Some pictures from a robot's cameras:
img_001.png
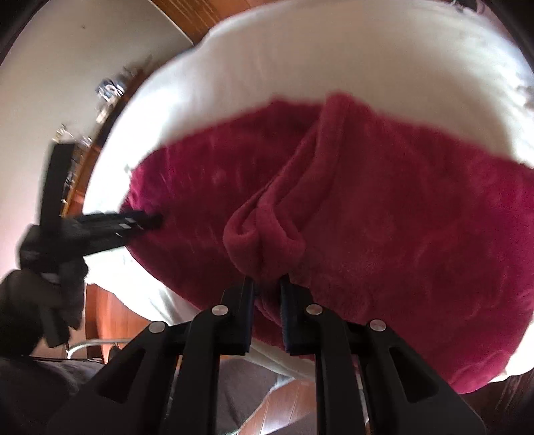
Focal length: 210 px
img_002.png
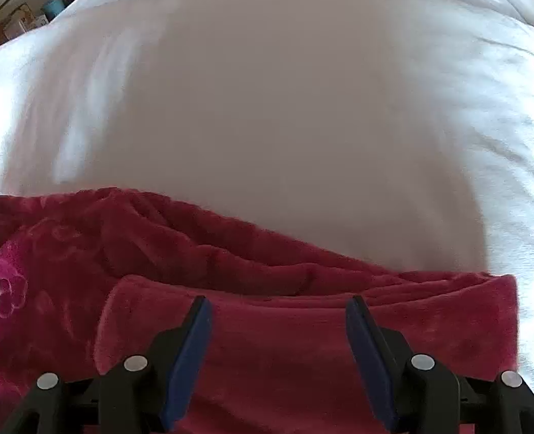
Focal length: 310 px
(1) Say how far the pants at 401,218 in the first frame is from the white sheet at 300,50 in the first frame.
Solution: Between the pants at 401,218 in the first frame and the white sheet at 300,50 in the first frame, the distance is 307mm.
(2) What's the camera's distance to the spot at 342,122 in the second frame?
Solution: The camera depth at the spot at 342,122 in the second frame is 258mm.
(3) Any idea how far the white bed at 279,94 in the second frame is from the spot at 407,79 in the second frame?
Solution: The segment joining the white bed at 279,94 in the second frame and the spot at 407,79 in the second frame has a length of 134mm.
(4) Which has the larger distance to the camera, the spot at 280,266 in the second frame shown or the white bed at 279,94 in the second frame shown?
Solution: Between the spot at 280,266 in the second frame shown and the white bed at 279,94 in the second frame shown, the more distant from the lens is the white bed at 279,94 in the second frame shown.
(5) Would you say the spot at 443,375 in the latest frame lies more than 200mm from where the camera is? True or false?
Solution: False.
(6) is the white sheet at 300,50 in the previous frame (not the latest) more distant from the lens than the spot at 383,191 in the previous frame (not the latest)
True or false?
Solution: True.
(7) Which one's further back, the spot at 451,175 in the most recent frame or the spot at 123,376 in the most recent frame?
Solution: Looking at the spot at 451,175 in the most recent frame and the spot at 123,376 in the most recent frame, the one further back is the spot at 451,175 in the most recent frame.
